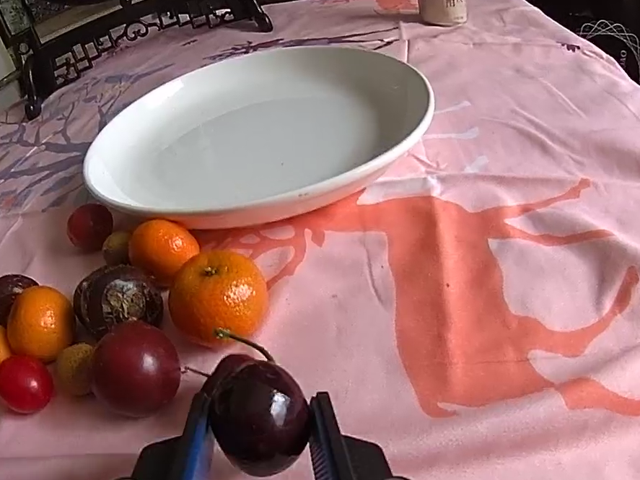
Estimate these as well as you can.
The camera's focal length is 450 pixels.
Quick check: is the dark cherry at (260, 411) too wide for fingers that open to 0.07 meters?
(a) Yes (b) No

(b) No

Direction in the image for moving the dark cherry to the white oval plate at (263, 137)? Select up or down.
(a) down (b) up

(b) up

Seen from the camera, does the white oval plate at (263, 137) have to move closer or farther to get over to the dark cherry?
(a) farther (b) closer

(b) closer

